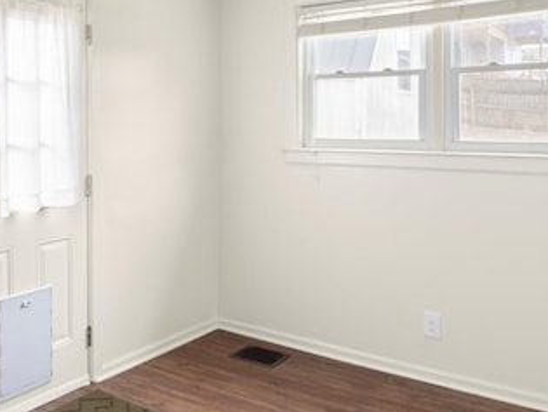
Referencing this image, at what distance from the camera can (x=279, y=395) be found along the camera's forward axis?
11.0ft

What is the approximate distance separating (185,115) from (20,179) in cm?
138

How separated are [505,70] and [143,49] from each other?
203 centimetres

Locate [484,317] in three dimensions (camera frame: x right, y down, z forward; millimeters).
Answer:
(1113, 588, 3466)

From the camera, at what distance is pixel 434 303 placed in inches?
142

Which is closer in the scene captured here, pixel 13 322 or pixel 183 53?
pixel 13 322

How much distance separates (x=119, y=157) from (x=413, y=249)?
1782 millimetres

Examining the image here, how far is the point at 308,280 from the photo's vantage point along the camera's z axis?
157 inches

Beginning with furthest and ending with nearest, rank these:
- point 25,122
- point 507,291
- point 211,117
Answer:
point 211,117, point 507,291, point 25,122

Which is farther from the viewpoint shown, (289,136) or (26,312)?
(289,136)

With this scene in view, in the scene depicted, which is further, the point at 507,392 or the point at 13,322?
the point at 507,392

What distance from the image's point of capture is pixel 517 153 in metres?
3.33

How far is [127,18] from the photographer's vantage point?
11.2ft

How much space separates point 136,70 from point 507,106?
2075 mm

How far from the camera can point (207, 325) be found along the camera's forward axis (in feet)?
14.1

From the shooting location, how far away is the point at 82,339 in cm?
329

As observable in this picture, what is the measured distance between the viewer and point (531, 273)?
332 centimetres

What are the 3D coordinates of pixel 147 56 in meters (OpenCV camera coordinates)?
(-0.78, -0.92, 3.57)

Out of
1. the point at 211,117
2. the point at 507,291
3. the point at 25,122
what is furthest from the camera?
the point at 211,117

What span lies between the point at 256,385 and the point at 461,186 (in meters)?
1.58

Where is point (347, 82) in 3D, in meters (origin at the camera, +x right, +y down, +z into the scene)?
(0.44, -0.78, 3.81)

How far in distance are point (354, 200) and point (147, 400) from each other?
5.46ft

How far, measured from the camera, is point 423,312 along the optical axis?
3.63 m
